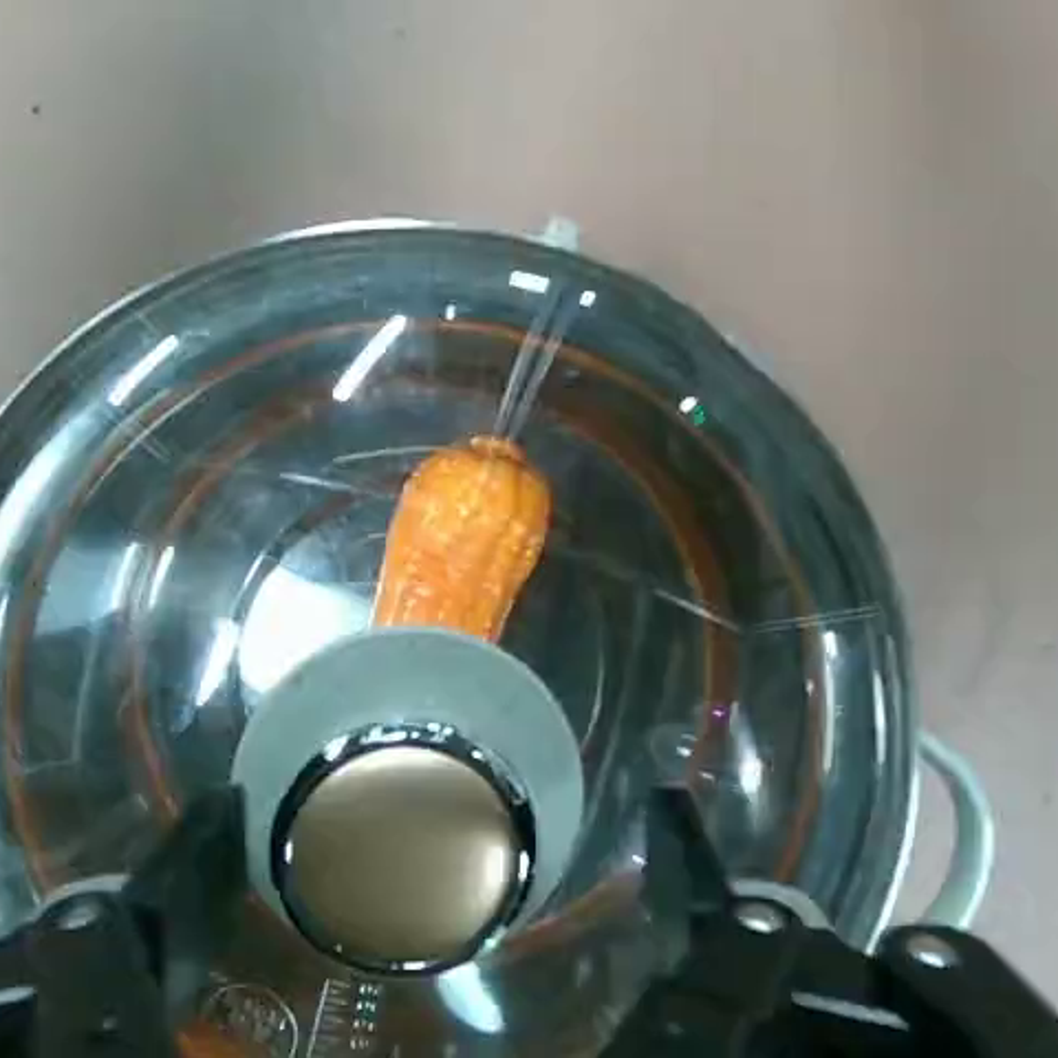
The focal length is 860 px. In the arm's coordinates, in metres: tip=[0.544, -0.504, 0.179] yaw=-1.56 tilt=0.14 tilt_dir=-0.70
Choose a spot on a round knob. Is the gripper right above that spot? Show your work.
Round knob: pixel (400, 849)
Where the gripper would land: (450, 818)
Offset right in the picture ≈ -0.009 m
Offset up in the picture ≈ 0.000 m
Picture right, in the arm's axes = (cos(yaw), sin(yaw)) = (cos(-1.56), sin(-1.56)) = (0.011, -1.000)
Picture up, in the arm's axes = (-sin(yaw), cos(yaw)) = (1.000, 0.011)
Move = offset right × picture right + offset up × picture up = -0.009 × (0.011, -1.000) + 0.000 × (1.000, 0.011) = (0.000, 0.009) m
Target = tip + move = (0.544, -0.504) + (0.000, 0.009) = (0.544, -0.495) m
Length of the move = √(0.000² + 0.009²) = 0.009 m
Lined up (within 0.02 m)? 0.009 < 0.02, so yes
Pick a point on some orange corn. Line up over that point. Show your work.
Orange corn: pixel (459, 541)
Where the gripper would land: (450, 818)
Offset right in the picture ≈ 0.005 m
Offset up in the picture ≈ 0.048 m
Picture right, in the arm's axes = (cos(yaw), sin(yaw)) = (cos(-1.56), sin(-1.56)) = (0.011, -1.000)
Picture up, in the arm's axes = (-sin(yaw), cos(yaw)) = (1.000, 0.011)
Move = offset right × picture right + offset up × picture up = 0.005 × (0.011, -1.000) + 0.048 × (1.000, 0.011) = (0.048, -0.004) m
Target = tip + move = (0.544, -0.504) + (0.048, -0.004) = (0.592, -0.508) m
Length of the move = √(0.048² + (-0.004)²) = 0.048 m
Lined up before moving (within 0.02 m)? 0.048 ≥ 0.02, so no
